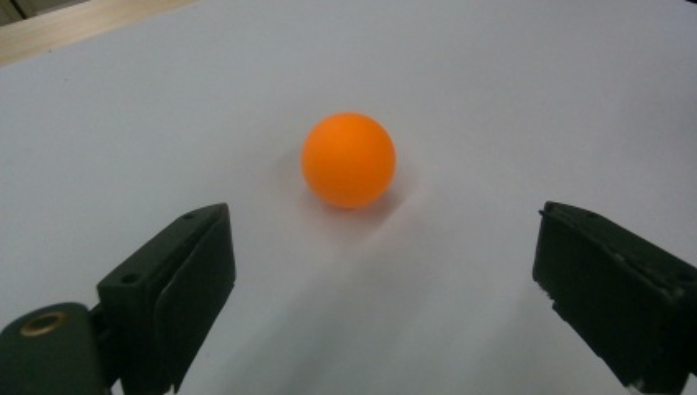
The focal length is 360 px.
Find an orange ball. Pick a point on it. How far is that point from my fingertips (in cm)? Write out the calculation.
Where the fingertips would meet: pixel (379, 221), depth ≈ 11.4 cm
Orange ball: pixel (349, 158), depth ≈ 13.6 cm
Ahead = object depth - fingertip depth = 13.6 - 11.4 = 2.2 cm
Right of the fingertips ≈ -0.9 cm
Down from the fingertips ≈ -2.2 cm
Straight-line distance = √(ahead² + right² + down²) = √(2.2² + (-0.9)² + (-2.2)²) = 3.2 cm
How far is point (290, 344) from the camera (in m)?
0.13
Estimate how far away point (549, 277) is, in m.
0.08
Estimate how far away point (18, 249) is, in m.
0.14
